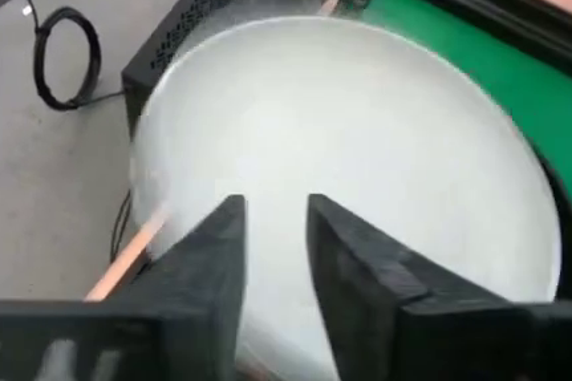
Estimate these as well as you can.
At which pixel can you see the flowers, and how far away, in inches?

I don't see the flowers anywhere in the frame.

